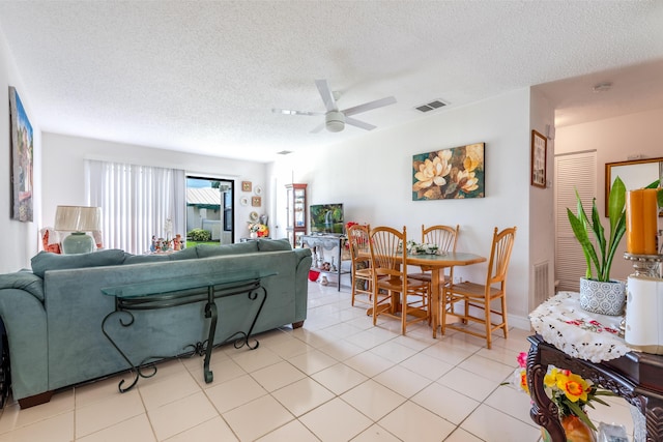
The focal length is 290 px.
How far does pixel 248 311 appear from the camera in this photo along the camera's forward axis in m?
2.62

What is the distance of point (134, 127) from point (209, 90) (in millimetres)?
2019

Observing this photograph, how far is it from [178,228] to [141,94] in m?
3.09

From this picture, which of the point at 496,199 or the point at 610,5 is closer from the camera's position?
the point at 610,5

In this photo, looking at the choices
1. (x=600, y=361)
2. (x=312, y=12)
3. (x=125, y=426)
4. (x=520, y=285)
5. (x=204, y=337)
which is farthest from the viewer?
(x=520, y=285)

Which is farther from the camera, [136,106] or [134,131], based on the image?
[134,131]

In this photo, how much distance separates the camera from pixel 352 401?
1780 mm

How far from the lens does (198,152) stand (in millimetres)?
5867

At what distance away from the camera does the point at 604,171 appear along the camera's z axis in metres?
3.83

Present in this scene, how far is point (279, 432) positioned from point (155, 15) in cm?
265

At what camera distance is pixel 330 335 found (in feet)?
9.11

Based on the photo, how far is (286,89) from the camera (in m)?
3.03

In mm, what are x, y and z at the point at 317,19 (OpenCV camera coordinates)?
(-94, -1353, 1957)

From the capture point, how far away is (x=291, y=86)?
9.70ft

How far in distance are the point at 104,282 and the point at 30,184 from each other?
2.27m

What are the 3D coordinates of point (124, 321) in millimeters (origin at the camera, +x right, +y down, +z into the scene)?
(-1433, 697, 2025)

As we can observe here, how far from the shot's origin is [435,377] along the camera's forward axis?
80.5 inches

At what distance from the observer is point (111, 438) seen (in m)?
1.49

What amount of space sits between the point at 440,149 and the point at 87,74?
378 cm

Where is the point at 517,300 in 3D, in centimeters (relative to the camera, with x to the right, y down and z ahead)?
(194, 83, 305)

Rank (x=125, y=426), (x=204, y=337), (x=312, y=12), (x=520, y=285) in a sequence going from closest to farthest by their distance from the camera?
(x=125, y=426) → (x=312, y=12) → (x=204, y=337) → (x=520, y=285)

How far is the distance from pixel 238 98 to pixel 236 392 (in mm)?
2877

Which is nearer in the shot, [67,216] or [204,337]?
[204,337]
